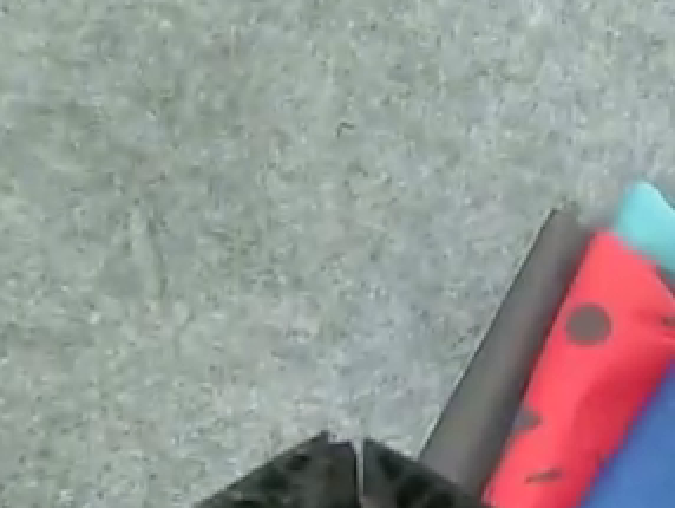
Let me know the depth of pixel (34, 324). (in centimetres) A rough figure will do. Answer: It's about 24 centimeters away.
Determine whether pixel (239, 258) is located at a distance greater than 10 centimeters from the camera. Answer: yes
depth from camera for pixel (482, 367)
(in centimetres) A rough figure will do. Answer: Somewhere near 25 centimeters.
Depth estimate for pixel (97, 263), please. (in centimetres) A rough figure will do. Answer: Pixel (97, 263) sits about 24 centimeters away.
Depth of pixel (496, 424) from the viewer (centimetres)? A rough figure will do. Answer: I'd say 24 centimeters.
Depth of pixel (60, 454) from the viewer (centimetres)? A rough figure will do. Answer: Approximately 25 centimeters.
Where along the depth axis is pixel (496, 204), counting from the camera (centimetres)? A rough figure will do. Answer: Roughly 25 centimeters from the viewpoint.
